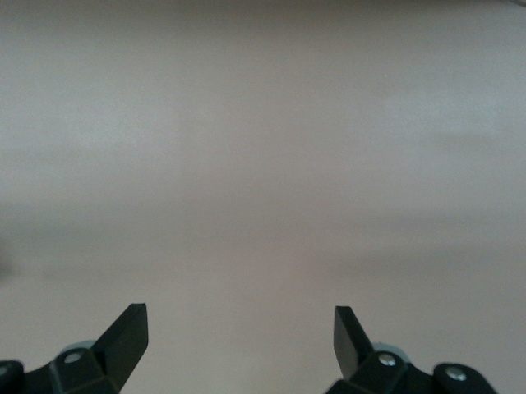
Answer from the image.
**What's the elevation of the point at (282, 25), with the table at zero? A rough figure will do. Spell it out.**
zero millimetres

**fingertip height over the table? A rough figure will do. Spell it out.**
four hundred six millimetres

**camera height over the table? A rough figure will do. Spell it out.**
five hundred sixty millimetres

